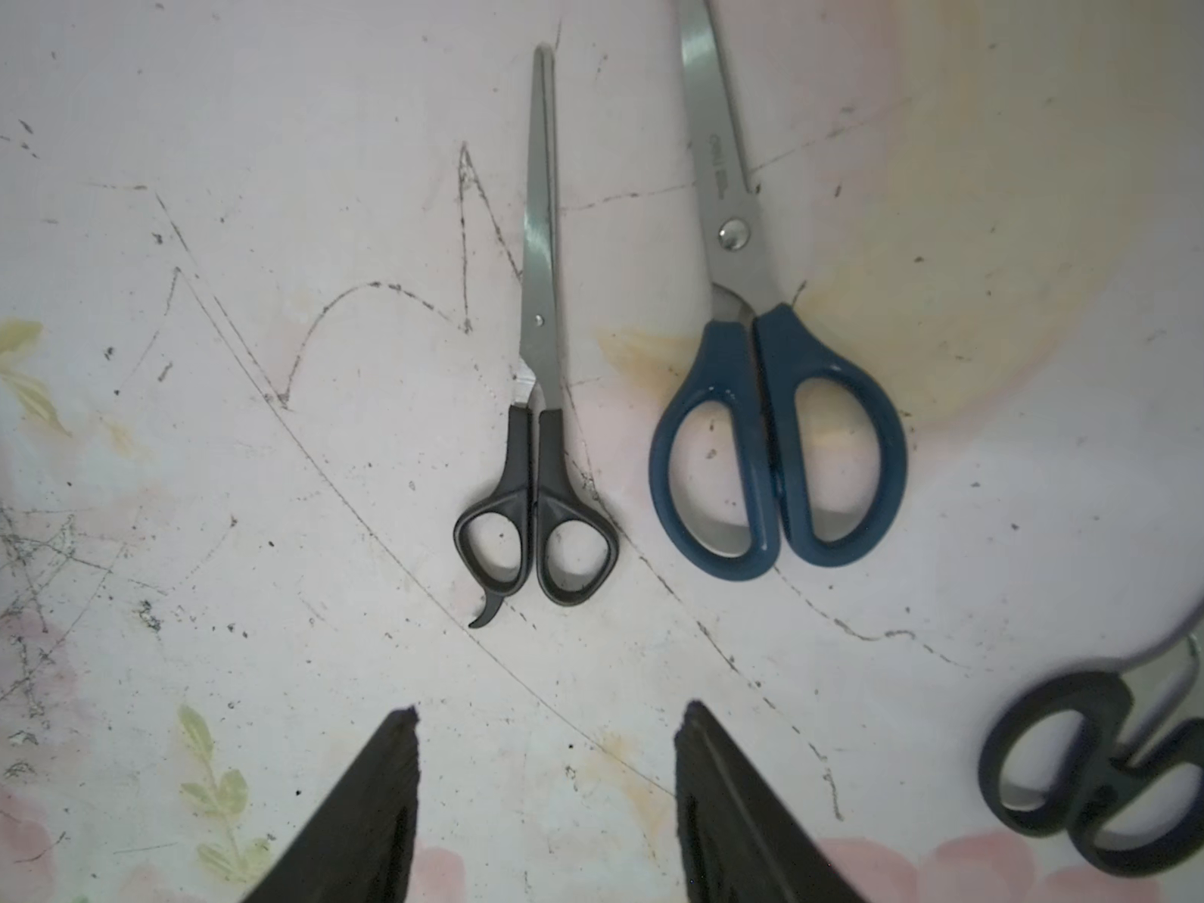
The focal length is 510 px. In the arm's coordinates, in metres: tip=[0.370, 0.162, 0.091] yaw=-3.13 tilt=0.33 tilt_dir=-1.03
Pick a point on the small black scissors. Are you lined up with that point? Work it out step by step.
Small black scissors: pixel (1141, 736)
Spot straight below the gripper: (583, 570)
Offset right in the picture ≈ 0.161 m
Offset up in the picture ≈ -0.033 m
Picture right, in the arm's axes = (cos(yaw), sin(yaw)) = (cos(-3.13), sin(-3.13)) = (-1.000, -0.012)
Picture up, in the arm's axes = (-sin(yaw), cos(yaw)) = (0.012, -1.000)
Move = offset right × picture right + offset up × picture up = 0.161 × (-1.000, -0.012) + (-0.033) × (0.012, -1.000) = (-0.161, 0.031) m
New position = tip + move = (0.370, 0.162) + (-0.161, 0.031) = (0.209, 0.193) m
Length of the move = √((-0.161)² + 0.031²) = 0.164 m
Lined up (within 0.02 m)? 0.164 ≥ 0.02, so no
